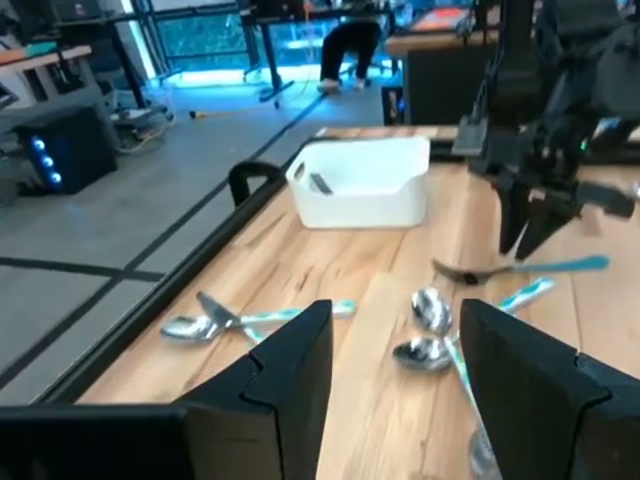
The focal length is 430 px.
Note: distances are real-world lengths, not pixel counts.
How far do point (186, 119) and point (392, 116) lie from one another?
7.774ft

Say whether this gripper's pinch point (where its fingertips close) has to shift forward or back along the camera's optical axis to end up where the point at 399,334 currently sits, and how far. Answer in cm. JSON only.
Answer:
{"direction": "forward", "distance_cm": 31.9}

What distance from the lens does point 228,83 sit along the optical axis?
16.289 ft

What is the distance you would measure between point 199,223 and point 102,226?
0.619 m

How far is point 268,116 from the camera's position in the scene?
3.957 metres

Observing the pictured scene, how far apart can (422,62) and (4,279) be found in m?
2.272

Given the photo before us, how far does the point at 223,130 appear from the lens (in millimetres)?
3812

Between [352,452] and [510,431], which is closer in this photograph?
[510,431]

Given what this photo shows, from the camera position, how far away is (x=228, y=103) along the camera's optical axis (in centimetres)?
435.1

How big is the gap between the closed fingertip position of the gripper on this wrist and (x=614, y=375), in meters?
0.052

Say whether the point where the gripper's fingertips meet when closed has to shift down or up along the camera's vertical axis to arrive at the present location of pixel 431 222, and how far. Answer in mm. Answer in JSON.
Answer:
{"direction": "up", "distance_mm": 45}

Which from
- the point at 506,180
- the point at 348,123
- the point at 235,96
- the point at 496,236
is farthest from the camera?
the point at 235,96

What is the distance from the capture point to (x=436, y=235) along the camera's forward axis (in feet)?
1.846

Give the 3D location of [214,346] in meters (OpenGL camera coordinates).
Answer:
(-0.109, -0.110, -0.457)

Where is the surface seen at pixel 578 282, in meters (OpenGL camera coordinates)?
(0.280, -0.046, -0.444)

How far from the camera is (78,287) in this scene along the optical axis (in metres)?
2.116

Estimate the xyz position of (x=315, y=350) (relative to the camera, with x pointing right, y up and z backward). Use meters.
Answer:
(-0.001, -0.020, -0.080)

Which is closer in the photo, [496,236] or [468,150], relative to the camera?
[496,236]

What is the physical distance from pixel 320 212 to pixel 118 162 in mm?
3385

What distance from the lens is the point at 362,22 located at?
368.7 cm

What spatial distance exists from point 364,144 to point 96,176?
309.9 centimetres

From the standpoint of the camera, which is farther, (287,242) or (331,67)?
(331,67)

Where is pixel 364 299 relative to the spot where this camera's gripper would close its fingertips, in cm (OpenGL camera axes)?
(3.1, -4.6, -37.2)

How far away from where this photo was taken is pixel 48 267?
232.4cm

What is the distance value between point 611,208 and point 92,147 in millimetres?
3438

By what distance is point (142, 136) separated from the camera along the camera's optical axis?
12.491 feet

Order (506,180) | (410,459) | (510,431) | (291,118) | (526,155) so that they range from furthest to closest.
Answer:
(291,118) → (506,180) → (526,155) → (410,459) → (510,431)
